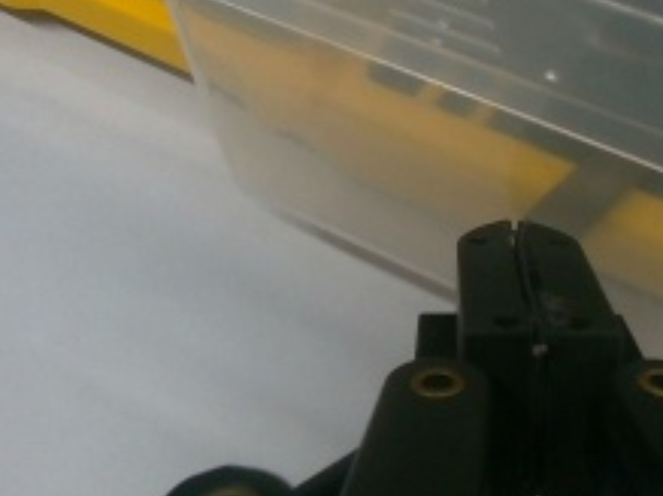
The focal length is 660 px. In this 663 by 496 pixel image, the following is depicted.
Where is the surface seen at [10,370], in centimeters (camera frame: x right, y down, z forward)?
(-7.1, 2.8, 16.3)

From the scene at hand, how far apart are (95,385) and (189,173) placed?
6.2 centimetres

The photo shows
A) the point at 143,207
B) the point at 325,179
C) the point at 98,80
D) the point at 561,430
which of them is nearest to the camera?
the point at 561,430

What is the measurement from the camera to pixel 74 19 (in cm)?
21.2

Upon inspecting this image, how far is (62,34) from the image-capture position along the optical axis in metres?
0.227

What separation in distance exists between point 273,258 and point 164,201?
36mm

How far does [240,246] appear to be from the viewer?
0.175 m

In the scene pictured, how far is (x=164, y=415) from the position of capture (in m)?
0.153

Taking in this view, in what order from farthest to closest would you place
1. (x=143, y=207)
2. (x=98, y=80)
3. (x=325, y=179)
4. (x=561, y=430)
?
(x=98, y=80) → (x=143, y=207) → (x=325, y=179) → (x=561, y=430)

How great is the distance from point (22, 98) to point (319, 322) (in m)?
0.119

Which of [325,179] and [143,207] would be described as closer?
[325,179]

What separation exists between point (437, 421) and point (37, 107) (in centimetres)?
18.2

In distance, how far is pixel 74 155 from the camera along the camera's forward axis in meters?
0.198

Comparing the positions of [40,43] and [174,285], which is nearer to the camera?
[174,285]

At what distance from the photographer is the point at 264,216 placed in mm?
180

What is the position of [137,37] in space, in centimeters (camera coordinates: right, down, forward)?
(-5.4, -6.0, 19.9)

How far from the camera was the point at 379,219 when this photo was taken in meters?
0.160

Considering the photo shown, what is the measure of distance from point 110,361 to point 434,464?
117 mm

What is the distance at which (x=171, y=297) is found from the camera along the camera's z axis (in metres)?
0.169

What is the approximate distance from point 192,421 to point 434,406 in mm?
95

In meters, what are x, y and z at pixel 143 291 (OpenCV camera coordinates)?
(-0.045, 0.011, 0.171)

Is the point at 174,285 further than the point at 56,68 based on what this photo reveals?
No

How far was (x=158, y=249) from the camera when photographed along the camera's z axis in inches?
6.99
